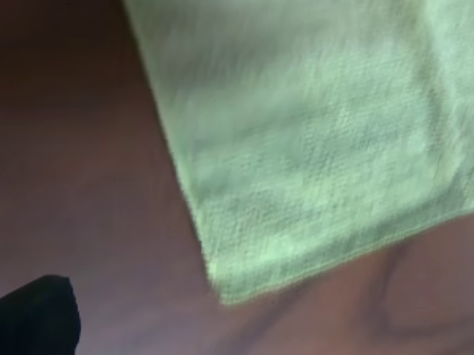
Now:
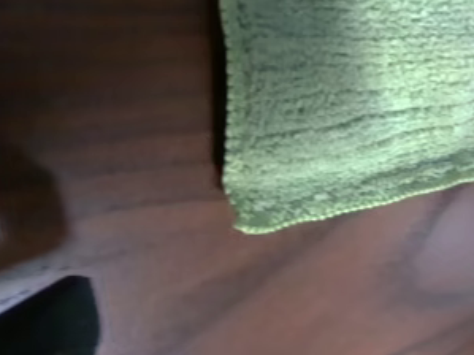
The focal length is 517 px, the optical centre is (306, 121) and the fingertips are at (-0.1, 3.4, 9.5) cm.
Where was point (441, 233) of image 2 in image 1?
[400, 281]
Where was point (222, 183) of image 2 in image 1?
[208, 281]
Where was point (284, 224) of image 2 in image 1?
[253, 295]
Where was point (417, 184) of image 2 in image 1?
[351, 252]
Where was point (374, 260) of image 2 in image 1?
[345, 310]
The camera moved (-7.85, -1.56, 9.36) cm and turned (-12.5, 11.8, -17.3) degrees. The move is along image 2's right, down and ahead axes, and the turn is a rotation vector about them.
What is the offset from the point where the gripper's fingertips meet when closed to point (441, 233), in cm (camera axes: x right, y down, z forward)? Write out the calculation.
Same point in image 1: (400, 281)
Lens distortion: small
Corrected for the turn = (400, 281) rotated by (12.5, -11.8, 17.3) degrees = (259, 168)
Parallax in x = 259 - 441 = -182 px
Pixels from centre = 259 - 306 = -47 px
Depth = (focal length · move right - pixels from centre · move ahead) / parallax = (517 · (-7.85) - (-47) · 9.36) / (-182) = (-4058.45 - (-439.92)) / (-182) = -3618.53 / (-182) = 19.9 cm
Right of the camera = (x - centre x) · depth / focal length = (441 - 306) · 19.9 / 517 = 5.2 cm
Down from the camera = (y - centre y) · depth / focal length = (233 - 121) · 19.9 / 517 = 4.3 cm
From the fingertips = (right, down, depth) - fingertips = (5.2, 4.3, 19.9) - (-0.1, 3.4, 9.5) = (5.3, 0.9, 10.4) cm
Would the fingertips close on that exact spot? no
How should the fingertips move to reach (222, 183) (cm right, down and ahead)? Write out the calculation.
Same point in image 1: (208, 281)
Lens distortion: small
Corrected for the turn = (208, 281) rotated by (12.5, -11.8, 17.3) degrees = (70, 118)
Parallax in x = 70 - 222 = -152 px
Pixels from centre = 70 - 306 = -236 px
Depth = (focal length · move right - pixels from centre · move ahead) / parallax = (517 · (-7.85) - (-236) · 9.36) / (-152) = (-4058.45 - (-2208.96)) / (-152) = -1849.49 / (-152) = 12.2 cm
Right of the camera = (x - centre x) · depth / focal length = (222 - 306) · 12.2 / 517 = -2.0 cm
Down from the camera = (y - centre y) · depth / focal length = (183 - 121) · 12.2 / 517 = 1.5 cm
From the fingertips = (right, down, depth) - fingertips = (-2.0, 1.5, 12.2) - (-0.1, 3.4, 9.5) = (-1.9, -1.9, 2.7) cm
Would the fingertips close on that exact spot? no
